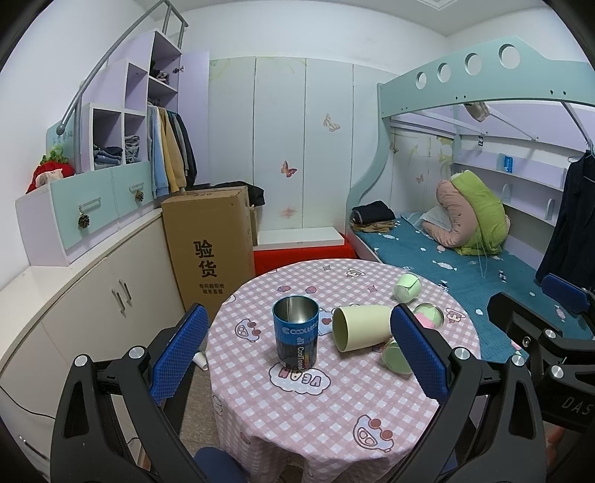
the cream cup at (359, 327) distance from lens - 33.4cm
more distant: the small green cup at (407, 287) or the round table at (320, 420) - the small green cup
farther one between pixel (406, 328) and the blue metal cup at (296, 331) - the blue metal cup at (296, 331)
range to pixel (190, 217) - 107.8cm
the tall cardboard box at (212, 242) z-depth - 114.2cm
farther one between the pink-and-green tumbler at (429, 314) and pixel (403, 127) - pixel (403, 127)
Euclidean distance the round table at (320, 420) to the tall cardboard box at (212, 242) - 104.6cm
